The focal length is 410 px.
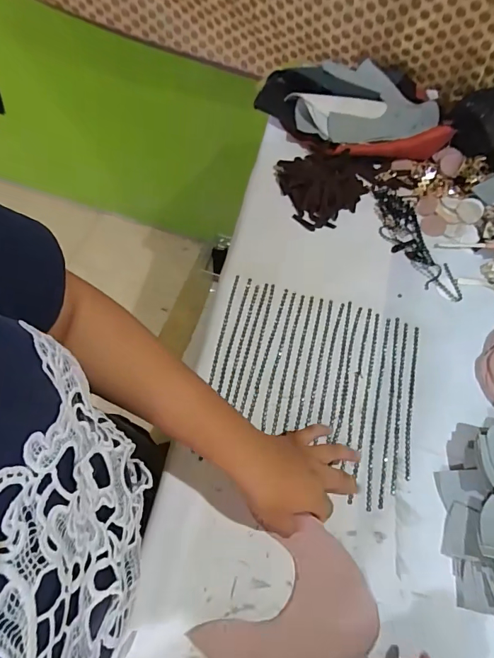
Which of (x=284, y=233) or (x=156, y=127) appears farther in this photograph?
(x=156, y=127)

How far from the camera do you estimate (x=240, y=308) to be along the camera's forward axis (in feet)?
1.742

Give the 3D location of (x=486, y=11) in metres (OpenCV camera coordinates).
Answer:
(0.365, -0.483, 0.617)

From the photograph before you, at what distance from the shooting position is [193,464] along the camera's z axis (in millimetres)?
447

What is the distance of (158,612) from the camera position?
39.3 cm

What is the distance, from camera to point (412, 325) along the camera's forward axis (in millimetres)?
538

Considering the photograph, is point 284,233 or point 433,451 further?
point 284,233

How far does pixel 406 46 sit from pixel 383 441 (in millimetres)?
671

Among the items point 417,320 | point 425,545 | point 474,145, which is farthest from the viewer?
point 474,145

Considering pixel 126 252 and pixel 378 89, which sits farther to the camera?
pixel 126 252

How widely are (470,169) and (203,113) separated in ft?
2.353

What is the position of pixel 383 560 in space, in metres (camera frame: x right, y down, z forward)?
(0.143, 0.241, 0.423)

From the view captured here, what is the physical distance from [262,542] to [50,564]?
286 mm

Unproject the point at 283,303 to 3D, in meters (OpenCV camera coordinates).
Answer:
(0.048, -0.034, 0.535)

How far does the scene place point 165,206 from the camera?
1.480 m

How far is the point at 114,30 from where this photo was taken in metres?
0.869

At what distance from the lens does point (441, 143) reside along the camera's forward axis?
631mm

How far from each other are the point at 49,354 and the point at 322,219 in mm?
471

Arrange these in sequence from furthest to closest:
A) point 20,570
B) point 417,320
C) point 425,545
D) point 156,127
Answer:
point 156,127, point 417,320, point 425,545, point 20,570

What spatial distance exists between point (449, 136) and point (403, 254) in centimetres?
21.9

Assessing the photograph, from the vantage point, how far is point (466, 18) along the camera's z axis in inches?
24.94

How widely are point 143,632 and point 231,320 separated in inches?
13.33

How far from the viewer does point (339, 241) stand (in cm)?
58.9
